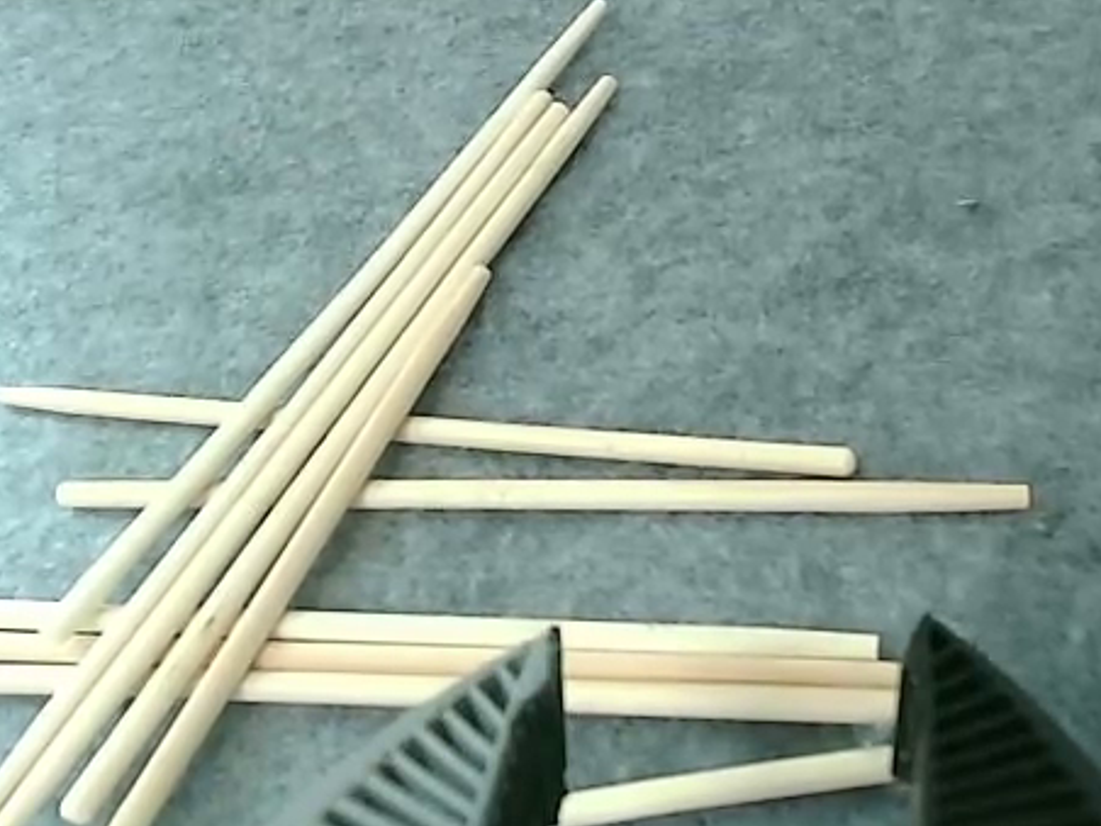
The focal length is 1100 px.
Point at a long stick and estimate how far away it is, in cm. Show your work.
Pixel: (305, 349)
Edge pixels: (54, 634), (605, 9)
Size in pixels = √((605 − 54)² + (634 − 9)²) = 833 px
Actual size ≈ 18.9 cm
Distance = focal length × actual size ÷ size in pixels = 1100 × 18.9 ÷ 833 = 25.0 cm
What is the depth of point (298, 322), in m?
0.24
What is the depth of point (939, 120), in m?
0.24
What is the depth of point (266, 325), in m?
0.24
